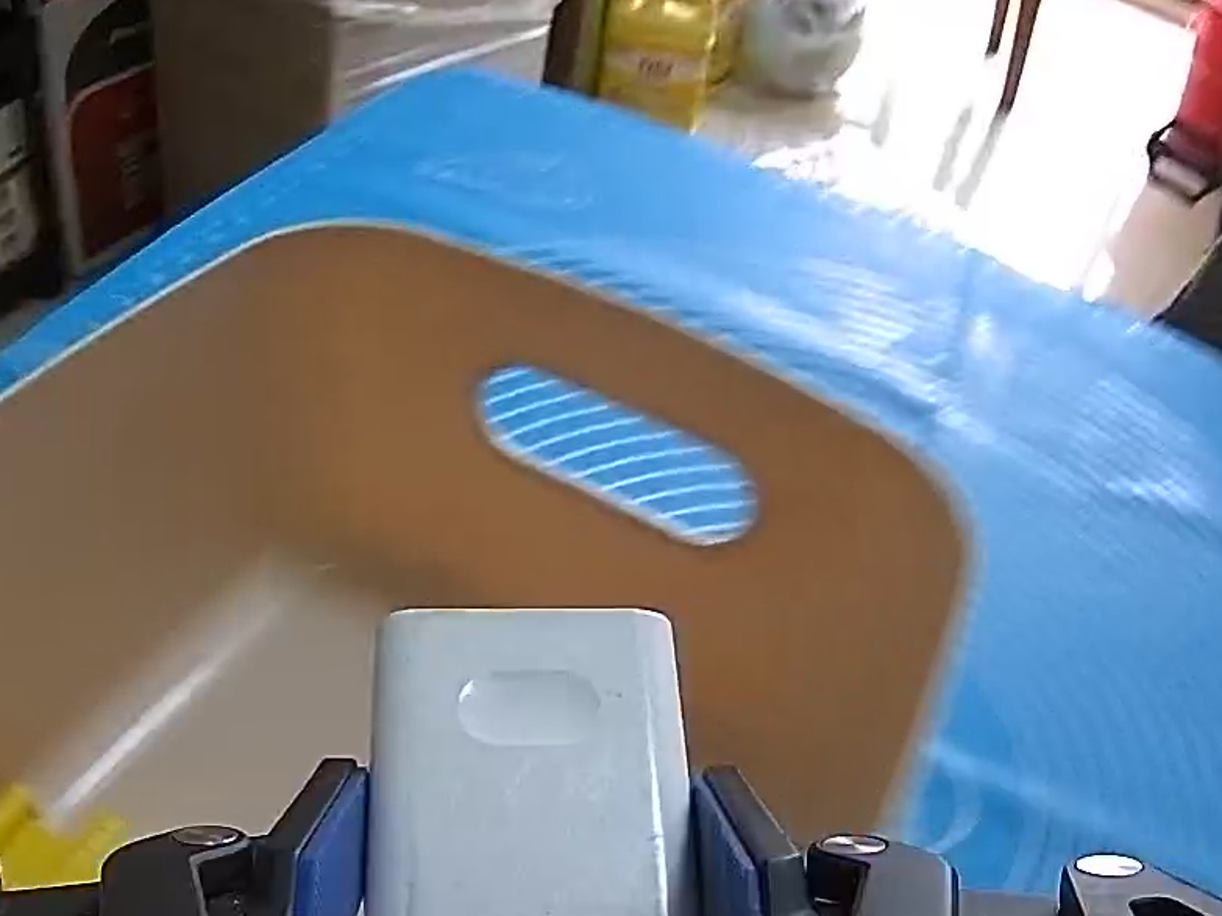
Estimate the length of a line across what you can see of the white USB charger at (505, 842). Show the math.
Real size ≈ 3.4 cm
Opposite edges: (369, 842), (690, 842)
Apparent size = 690 − 369 = 321 px
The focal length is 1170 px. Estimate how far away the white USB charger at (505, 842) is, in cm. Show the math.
Depth = focal length × real size / apparent size = 1170 × 3.4 / 321 = 12.4 cm
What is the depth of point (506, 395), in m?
0.44
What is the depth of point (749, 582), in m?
0.30
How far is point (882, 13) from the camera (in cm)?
206.6
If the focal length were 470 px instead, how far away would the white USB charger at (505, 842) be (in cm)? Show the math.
Depth = focal length × real size / apparent size = 470 × 3.4 / 321 = 5.0 cm
